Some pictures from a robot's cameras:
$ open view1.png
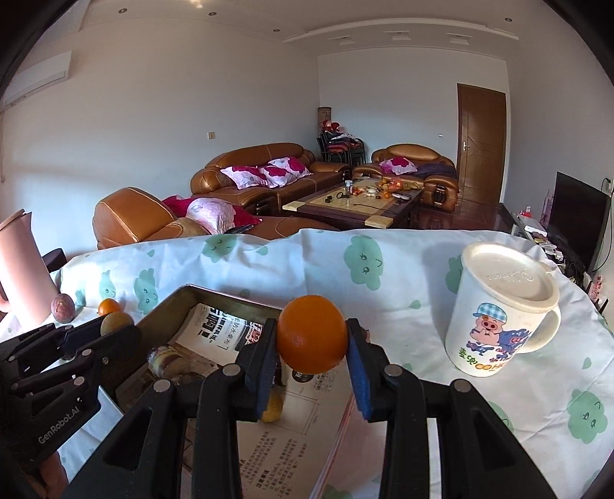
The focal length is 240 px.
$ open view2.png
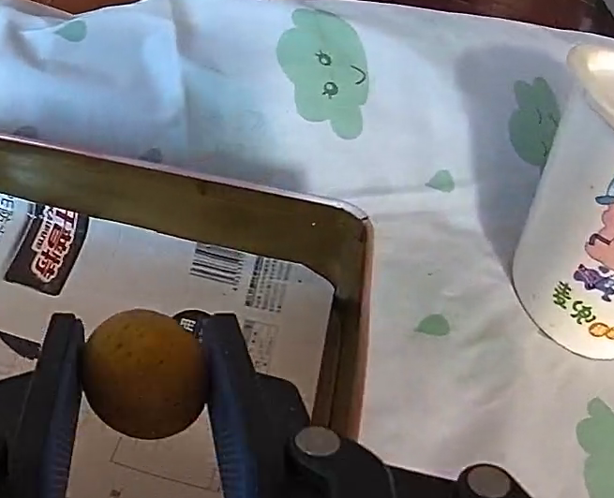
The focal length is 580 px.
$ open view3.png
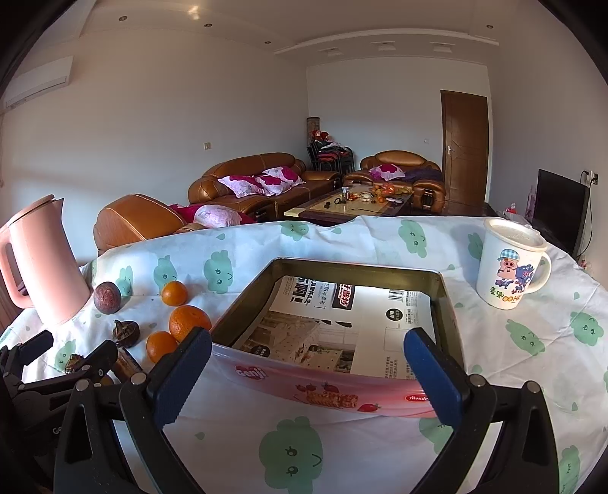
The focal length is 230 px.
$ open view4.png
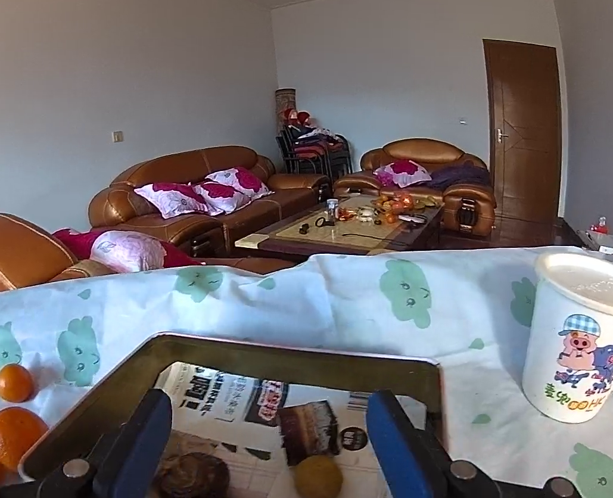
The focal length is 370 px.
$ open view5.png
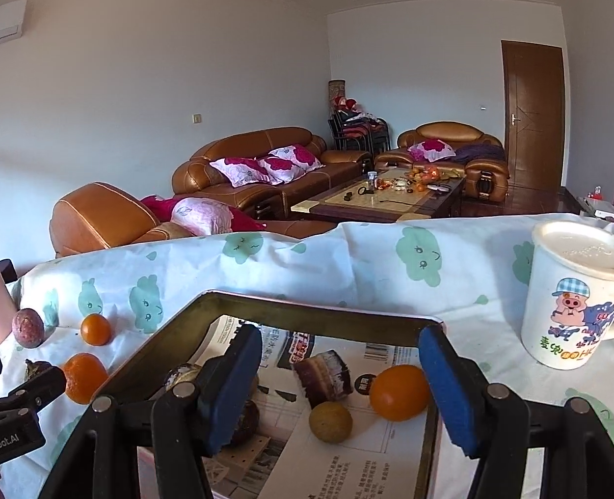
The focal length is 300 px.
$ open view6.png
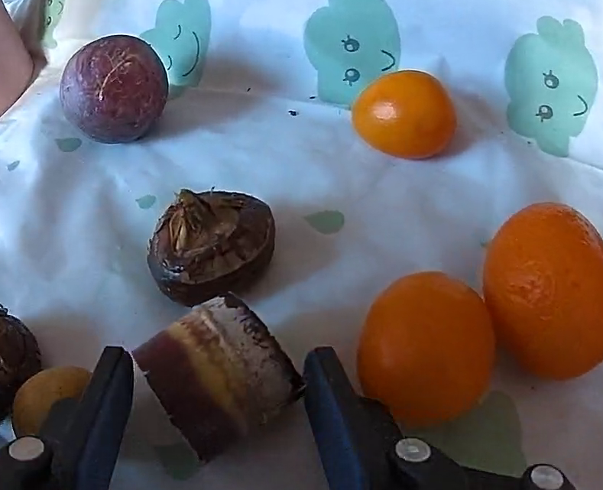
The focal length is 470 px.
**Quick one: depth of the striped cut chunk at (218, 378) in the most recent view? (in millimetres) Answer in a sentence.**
The distance from the camera to the striped cut chunk at (218, 378) in the most recent view is 97 mm.

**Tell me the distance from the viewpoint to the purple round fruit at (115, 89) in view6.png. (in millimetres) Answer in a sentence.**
The z-distance from the camera to the purple round fruit at (115, 89) in view6.png is 171 mm.

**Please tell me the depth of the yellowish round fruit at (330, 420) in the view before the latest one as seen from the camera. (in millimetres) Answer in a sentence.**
The estimated depth of the yellowish round fruit at (330, 420) in the view before the latest one from the camera is 152 mm.

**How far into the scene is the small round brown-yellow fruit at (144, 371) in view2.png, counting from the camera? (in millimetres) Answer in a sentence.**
The camera is separated from the small round brown-yellow fruit at (144, 371) in view2.png by 101 mm.

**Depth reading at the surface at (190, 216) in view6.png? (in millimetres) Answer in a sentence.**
The distance between the lens and the surface at (190, 216) in view6.png is 137 mm.

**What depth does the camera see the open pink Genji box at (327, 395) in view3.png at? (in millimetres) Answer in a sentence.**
In camera coordinates, the open pink Genji box at (327, 395) in view3.png has a depth of 147 mm.

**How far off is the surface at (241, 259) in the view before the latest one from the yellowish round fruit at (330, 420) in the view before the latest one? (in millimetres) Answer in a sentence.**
The surface at (241, 259) in the view before the latest one lies at a distance from the yellowish round fruit at (330, 420) in the view before the latest one of about 176 mm.

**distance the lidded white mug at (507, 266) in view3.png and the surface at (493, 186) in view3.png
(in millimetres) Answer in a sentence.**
The distance of the lidded white mug at (507, 266) in view3.png from the surface at (493, 186) in view3.png is about 4256 mm.

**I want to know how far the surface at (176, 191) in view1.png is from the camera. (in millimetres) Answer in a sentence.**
The photo places the surface at (176, 191) in view1.png at a depth of 2232 mm.

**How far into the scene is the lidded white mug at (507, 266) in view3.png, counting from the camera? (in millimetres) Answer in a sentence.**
From the lens, the lidded white mug at (507, 266) in view3.png is about 198 mm away.

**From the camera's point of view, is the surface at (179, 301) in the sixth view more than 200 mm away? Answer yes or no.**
No

